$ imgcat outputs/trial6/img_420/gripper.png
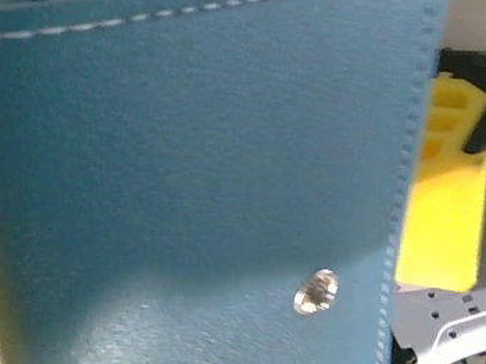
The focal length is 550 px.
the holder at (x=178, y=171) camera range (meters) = 0.059
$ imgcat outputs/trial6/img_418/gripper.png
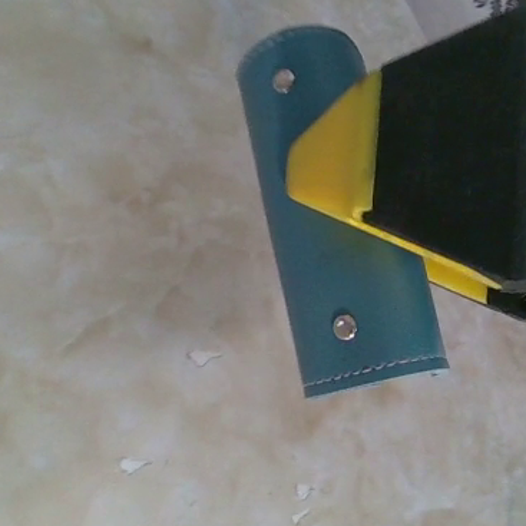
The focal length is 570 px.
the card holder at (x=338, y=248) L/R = right
